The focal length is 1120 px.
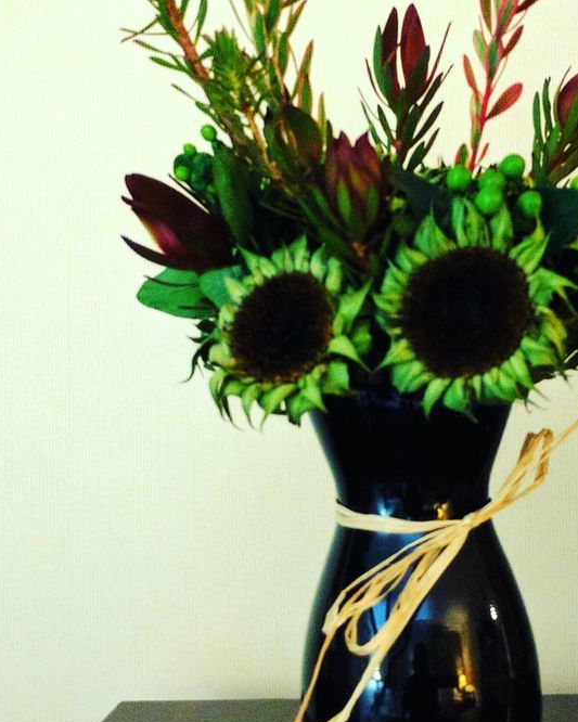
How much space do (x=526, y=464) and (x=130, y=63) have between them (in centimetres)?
56

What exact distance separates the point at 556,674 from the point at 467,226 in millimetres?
577

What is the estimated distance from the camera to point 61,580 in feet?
3.34

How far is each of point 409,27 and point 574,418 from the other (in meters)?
0.46

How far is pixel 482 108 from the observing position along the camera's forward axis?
64cm

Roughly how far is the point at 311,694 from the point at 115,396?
42cm

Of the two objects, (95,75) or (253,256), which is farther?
(95,75)

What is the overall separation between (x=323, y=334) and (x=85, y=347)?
1.61 ft

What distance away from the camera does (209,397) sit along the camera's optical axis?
1.00m

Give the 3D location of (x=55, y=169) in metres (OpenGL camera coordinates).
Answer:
(-0.21, 0.17, -0.99)

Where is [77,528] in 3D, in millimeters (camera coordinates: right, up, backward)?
(-189, -149, -1012)

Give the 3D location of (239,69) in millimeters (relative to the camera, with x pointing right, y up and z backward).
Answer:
(-27, 157, -594)

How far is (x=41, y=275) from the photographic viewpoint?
100cm

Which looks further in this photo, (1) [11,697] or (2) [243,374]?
(1) [11,697]

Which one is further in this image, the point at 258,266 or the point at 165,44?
the point at 165,44

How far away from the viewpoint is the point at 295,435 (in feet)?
3.23

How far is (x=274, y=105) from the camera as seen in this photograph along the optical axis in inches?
23.4

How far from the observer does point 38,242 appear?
996mm

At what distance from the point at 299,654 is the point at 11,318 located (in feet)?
1.29

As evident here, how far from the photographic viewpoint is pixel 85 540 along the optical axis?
1.01 metres

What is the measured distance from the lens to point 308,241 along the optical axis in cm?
58
